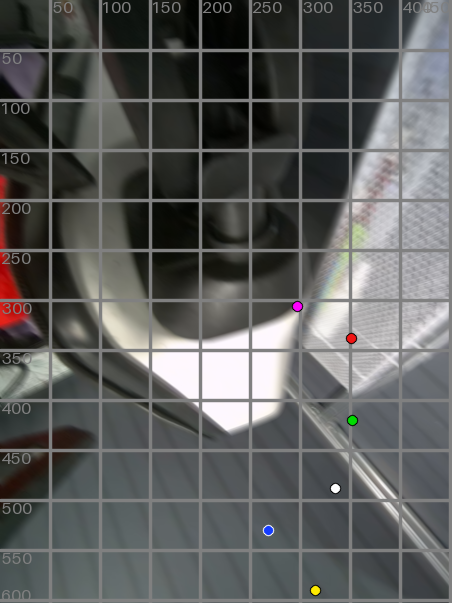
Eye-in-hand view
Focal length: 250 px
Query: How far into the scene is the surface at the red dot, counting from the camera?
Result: 27.4 cm
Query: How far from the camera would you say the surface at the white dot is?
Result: 58.0 cm
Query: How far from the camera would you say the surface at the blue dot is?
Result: 53.4 cm
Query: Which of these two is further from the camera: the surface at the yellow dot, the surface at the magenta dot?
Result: The surface at the yellow dot
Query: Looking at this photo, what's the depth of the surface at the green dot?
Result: 58.0 cm
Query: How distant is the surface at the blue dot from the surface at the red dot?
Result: 52.8 cm
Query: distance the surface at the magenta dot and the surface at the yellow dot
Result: 67.8 cm
